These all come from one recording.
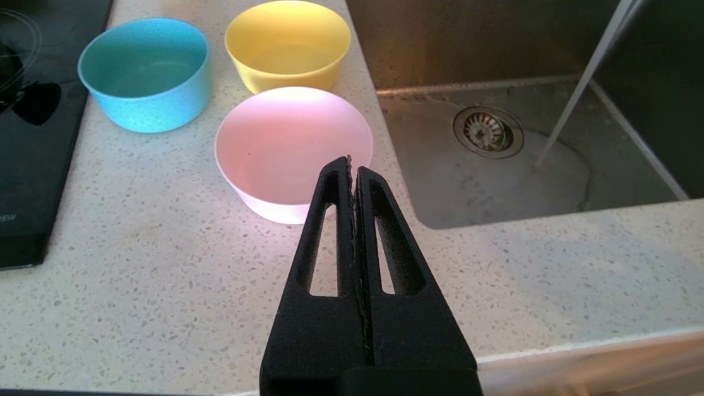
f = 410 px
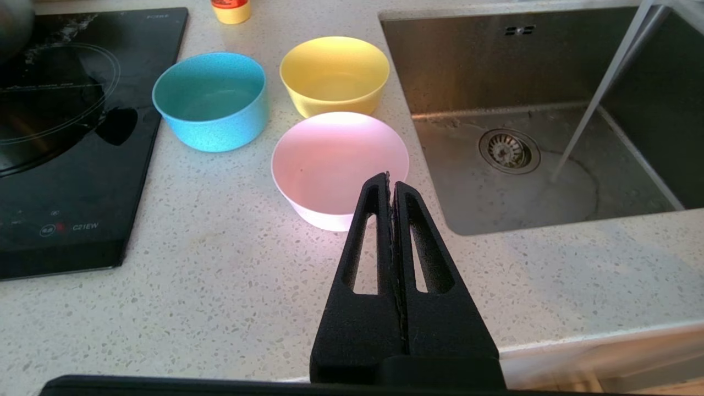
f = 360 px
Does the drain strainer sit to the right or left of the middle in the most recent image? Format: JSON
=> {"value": "right"}
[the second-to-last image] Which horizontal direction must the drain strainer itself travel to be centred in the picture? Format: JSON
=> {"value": "left"}
